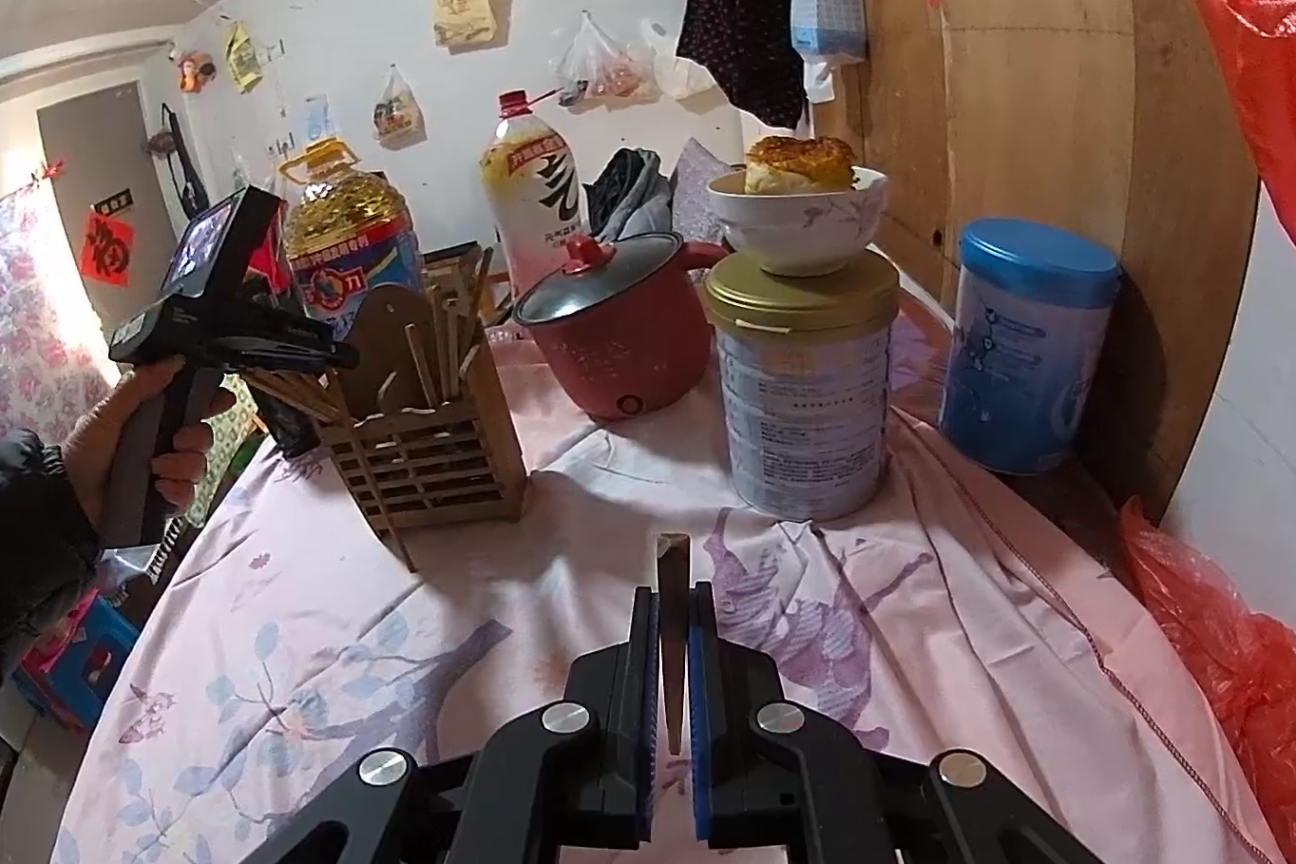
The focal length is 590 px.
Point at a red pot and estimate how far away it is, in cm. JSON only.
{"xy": [618, 325], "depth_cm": 47.9}
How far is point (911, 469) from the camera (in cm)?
42.5
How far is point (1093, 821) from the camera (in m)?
0.202
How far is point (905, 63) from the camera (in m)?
0.618
